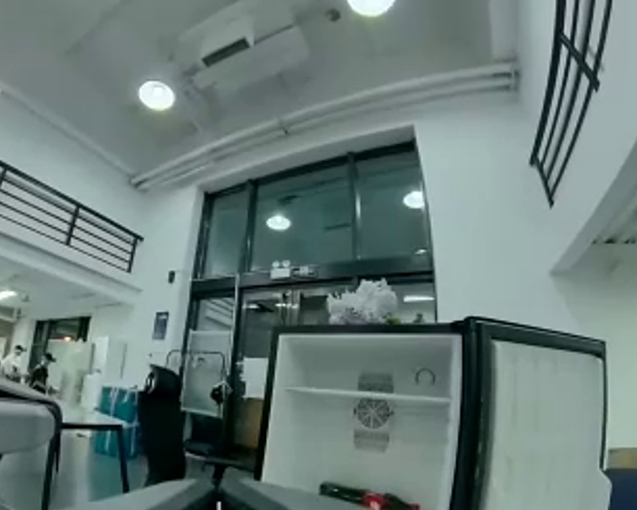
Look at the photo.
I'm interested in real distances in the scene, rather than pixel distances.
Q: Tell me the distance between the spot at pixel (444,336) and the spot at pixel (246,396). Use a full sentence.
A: The spot at pixel (246,396) lies at a distance from the spot at pixel (444,336) of about 3.73 meters.
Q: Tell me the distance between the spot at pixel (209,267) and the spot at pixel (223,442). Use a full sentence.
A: The spot at pixel (223,442) lies at a distance from the spot at pixel (209,267) of about 2.74 meters.
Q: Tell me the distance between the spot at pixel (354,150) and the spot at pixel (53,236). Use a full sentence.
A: The spot at pixel (53,236) lies at a distance from the spot at pixel (354,150) of about 4.59 meters.
